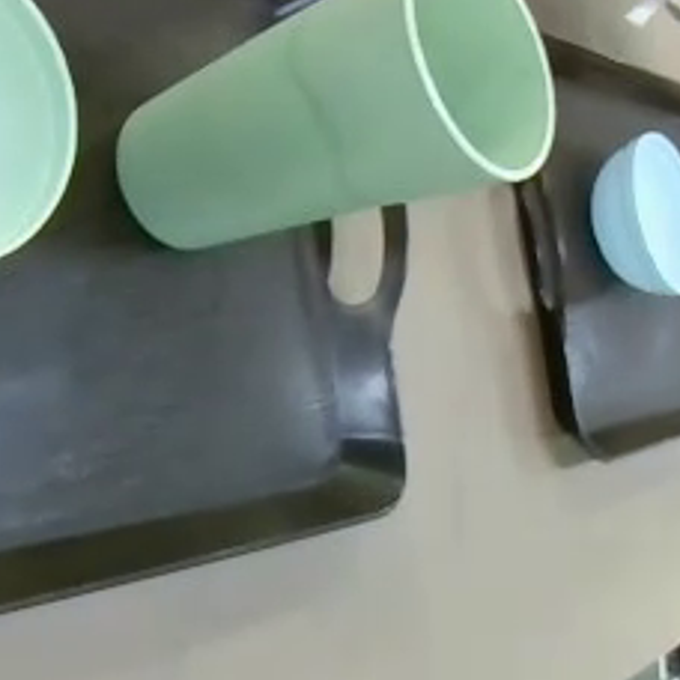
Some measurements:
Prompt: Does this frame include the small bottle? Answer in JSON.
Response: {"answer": false}

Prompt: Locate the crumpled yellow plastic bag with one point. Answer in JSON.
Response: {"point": null}

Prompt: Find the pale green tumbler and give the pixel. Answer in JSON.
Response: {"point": [326, 135]}

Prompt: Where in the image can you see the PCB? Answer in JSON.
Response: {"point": null}

